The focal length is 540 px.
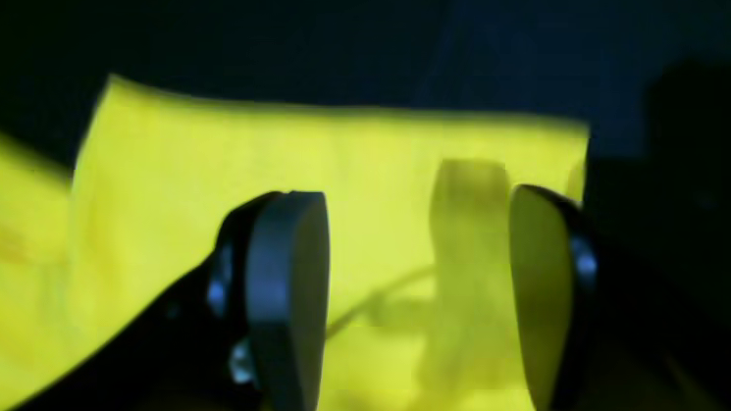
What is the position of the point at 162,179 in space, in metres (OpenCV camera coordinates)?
(-0.080, -0.010, 0.224)

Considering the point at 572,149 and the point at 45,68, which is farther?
the point at 45,68

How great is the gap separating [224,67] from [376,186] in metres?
0.079

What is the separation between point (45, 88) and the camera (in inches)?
9.66

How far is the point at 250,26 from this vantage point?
0.718 feet

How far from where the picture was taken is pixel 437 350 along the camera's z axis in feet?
0.607

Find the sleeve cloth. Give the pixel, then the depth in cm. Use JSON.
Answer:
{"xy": [372, 171], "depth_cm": 19.9}

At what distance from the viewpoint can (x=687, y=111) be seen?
16.9cm

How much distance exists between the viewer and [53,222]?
238mm

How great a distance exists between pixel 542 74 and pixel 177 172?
14.4cm

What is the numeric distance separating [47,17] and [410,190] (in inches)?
7.01

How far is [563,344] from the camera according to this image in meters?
0.077

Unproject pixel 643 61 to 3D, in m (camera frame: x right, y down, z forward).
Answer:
(0.092, -0.048, 0.174)

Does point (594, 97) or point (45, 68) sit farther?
point (45, 68)

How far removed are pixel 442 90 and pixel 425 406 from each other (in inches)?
4.42

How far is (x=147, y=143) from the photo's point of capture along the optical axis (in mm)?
228

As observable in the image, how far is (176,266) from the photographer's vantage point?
219 mm

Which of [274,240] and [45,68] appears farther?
[45,68]
